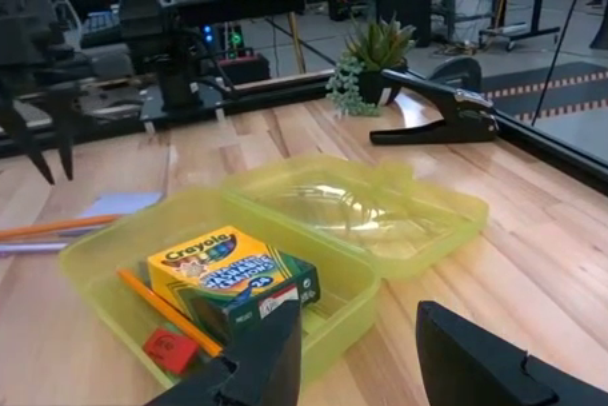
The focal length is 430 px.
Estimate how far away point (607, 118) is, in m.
2.418
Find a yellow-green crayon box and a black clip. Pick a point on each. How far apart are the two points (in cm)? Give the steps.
Yellow-green crayon box: pixel (222, 274), depth: about 28.5 cm
Black clip: pixel (467, 124), depth: about 48.4 cm
Offset in the image plane: about 27.5 cm
Depth offset = 48.4 - 28.5 = 19.9 cm
Straight-line distance = sqrt(offset in the image plane^2 + depth offset^2) = sqrt(27.5^2 + 19.9^2) = 33.9 cm
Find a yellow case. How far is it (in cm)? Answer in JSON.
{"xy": [370, 222], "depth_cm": 38.4}
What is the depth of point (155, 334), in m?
0.273
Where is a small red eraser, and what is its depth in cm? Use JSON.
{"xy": [171, 347], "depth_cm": 26.2}
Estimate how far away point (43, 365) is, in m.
0.278
